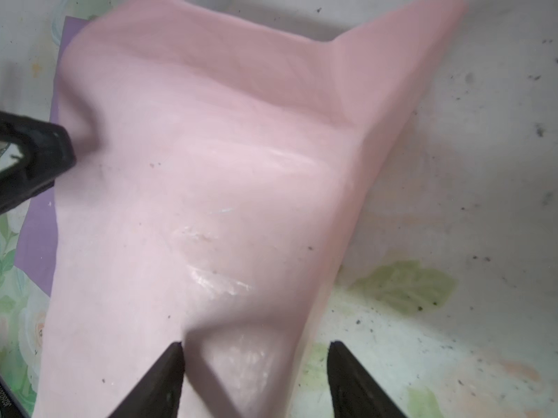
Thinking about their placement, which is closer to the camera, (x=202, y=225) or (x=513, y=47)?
(x=202, y=225)

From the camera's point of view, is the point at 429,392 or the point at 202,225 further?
the point at 429,392

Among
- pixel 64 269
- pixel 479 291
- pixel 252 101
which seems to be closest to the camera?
pixel 252 101

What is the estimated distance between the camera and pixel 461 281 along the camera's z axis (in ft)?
0.428

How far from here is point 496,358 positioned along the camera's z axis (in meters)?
0.124

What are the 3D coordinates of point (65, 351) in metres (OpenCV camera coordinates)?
(-0.110, 0.069, 0.107)

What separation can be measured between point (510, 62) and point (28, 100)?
1.508ft

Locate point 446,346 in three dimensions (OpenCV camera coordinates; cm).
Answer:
(8.8, 6.8, 13.0)

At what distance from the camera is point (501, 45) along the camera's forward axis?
135mm

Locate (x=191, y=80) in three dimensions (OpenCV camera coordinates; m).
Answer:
(-0.032, -0.043, 0.084)

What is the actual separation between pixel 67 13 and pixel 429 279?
1.394 ft

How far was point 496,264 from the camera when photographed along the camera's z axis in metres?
0.127

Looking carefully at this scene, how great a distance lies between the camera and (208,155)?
8.2 centimetres

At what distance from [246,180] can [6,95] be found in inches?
17.30

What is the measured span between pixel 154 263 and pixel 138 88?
0.062m

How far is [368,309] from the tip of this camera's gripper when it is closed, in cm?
8.1

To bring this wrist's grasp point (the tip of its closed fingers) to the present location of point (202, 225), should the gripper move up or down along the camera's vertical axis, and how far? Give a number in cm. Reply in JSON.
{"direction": "up", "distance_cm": 5.0}

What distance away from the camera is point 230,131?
8.1 centimetres

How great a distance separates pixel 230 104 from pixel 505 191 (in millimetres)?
140

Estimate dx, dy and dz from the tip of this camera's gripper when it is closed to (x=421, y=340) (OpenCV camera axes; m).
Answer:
(0.088, 0.012, 0.042)

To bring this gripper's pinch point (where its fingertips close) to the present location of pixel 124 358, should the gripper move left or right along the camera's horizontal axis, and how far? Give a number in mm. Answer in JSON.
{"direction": "left", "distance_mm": 57}

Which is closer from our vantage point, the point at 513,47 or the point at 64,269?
the point at 64,269

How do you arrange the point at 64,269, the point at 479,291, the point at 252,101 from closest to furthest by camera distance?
the point at 252,101 → the point at 64,269 → the point at 479,291

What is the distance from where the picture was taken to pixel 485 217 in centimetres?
13.0

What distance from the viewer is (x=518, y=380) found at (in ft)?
0.397

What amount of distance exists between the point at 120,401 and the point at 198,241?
0.259ft

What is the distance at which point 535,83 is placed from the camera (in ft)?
0.424
